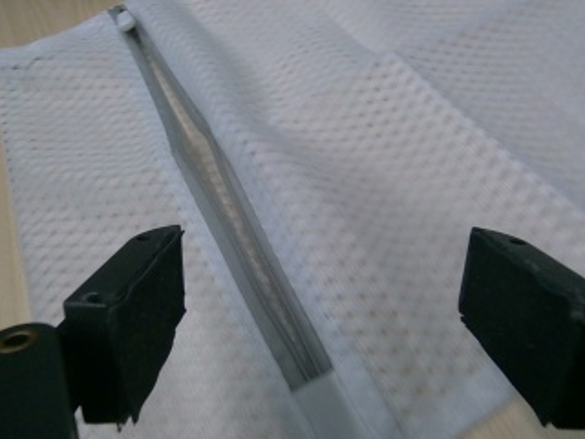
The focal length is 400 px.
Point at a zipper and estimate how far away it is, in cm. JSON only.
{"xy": [293, 341], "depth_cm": 14.0}
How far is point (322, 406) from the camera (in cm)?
12.7
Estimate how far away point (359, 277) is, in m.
0.147
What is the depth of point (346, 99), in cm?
19.3
